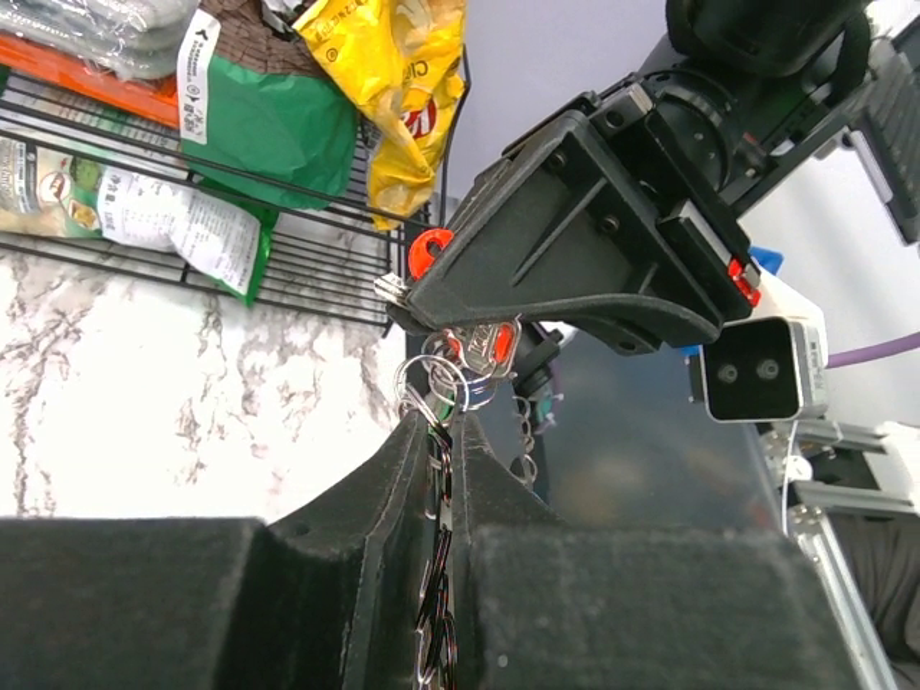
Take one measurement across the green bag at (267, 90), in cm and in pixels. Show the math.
Actual size ≈ 12.6 cm
Opposite edges: (179, 67), (355, 113)
Apparent size = √((355 - 179)² + (113 - 67)²) = 182 px
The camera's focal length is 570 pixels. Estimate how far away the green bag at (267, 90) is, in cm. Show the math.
Distance from the camera = focal length · actual size / apparent size = 570 · 12.6 / 182 = 39.5 cm
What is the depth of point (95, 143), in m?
0.459
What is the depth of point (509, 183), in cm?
17.7
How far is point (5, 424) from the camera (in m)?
0.433
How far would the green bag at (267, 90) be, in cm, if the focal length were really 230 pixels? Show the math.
Distance from the camera = focal length · actual size / apparent size = 230 · 12.6 / 182 = 15.9 cm
